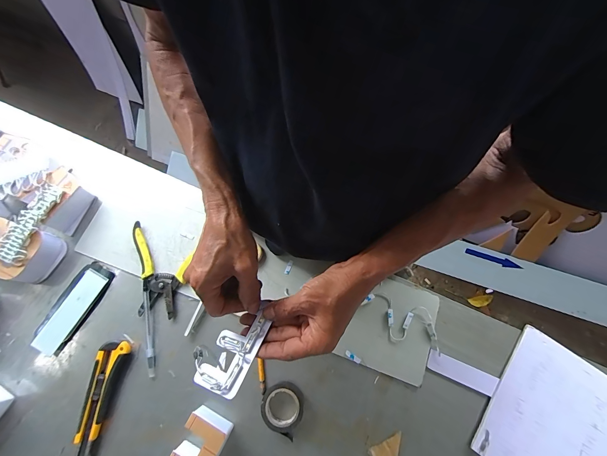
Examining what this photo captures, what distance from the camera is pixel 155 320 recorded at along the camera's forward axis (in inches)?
18.68

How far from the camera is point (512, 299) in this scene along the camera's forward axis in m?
1.23

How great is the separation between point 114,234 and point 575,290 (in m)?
1.62

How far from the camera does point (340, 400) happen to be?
0.44 metres

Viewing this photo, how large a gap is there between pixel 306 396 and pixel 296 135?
1.237 ft

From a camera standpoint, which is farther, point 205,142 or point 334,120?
point 205,142

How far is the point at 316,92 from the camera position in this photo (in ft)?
0.74

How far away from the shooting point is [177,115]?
0.35 meters

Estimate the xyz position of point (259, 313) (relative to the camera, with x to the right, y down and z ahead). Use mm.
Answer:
(-52, 102, 352)

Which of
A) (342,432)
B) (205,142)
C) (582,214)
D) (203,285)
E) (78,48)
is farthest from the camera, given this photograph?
(78,48)

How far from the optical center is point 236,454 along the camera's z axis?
1.388 feet

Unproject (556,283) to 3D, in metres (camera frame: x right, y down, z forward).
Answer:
(1.057, 0.230, 1.238)

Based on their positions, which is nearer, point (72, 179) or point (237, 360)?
point (237, 360)

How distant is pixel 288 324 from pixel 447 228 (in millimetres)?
209

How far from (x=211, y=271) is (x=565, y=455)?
0.53 metres

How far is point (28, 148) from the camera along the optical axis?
534 millimetres

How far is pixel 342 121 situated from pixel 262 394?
15.63 inches

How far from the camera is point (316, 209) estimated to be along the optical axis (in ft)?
1.03

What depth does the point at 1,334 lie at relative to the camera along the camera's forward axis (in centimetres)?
47.7

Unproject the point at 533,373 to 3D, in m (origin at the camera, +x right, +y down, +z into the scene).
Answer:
(0.343, 0.216, 0.441)

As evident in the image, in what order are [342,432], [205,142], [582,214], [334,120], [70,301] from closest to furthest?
[334,120]
[205,142]
[342,432]
[70,301]
[582,214]

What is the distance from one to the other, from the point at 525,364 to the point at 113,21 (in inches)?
67.37

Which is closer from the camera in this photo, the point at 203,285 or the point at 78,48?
the point at 203,285
